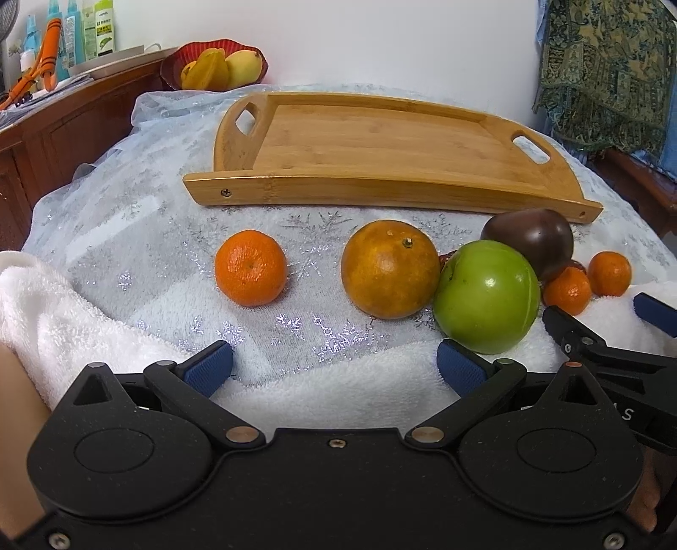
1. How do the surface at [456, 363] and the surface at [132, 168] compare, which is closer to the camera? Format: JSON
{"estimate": "surface at [456, 363]"}
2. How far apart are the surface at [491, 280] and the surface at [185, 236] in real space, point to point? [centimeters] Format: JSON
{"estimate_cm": 19.4}
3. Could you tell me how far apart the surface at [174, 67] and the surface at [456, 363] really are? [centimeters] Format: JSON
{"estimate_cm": 68.4}
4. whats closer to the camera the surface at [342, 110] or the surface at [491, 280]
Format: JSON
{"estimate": "surface at [491, 280]"}
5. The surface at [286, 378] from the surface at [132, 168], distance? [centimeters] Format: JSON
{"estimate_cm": 30.2}
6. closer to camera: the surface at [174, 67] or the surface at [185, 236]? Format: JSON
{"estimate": "surface at [185, 236]"}
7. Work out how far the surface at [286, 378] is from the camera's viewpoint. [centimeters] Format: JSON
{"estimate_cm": 14.3}
